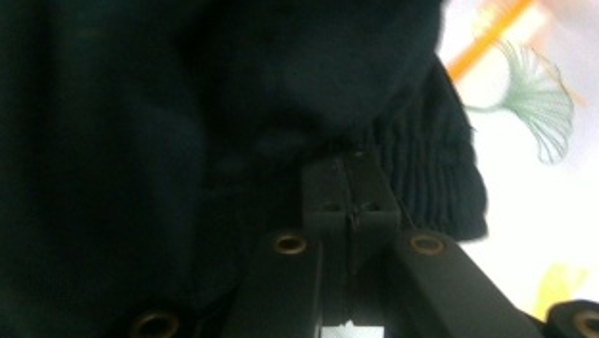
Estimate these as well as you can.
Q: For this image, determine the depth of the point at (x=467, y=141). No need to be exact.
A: Around 6 inches.
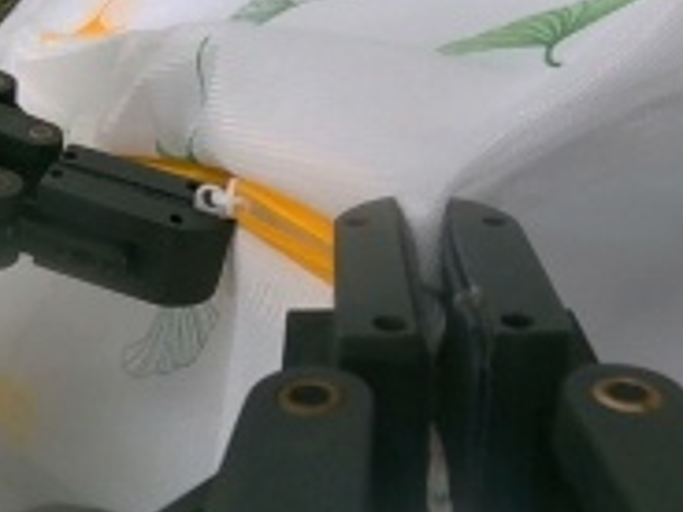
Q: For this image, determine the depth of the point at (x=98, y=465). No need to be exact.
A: Around 9 inches.
